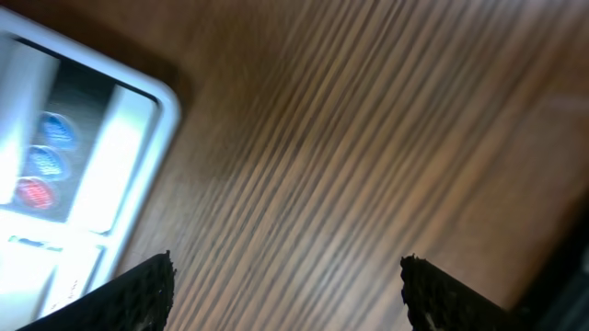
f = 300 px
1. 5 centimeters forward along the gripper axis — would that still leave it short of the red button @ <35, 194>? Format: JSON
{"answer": false}
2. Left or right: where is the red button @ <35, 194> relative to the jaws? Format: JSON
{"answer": "left"}
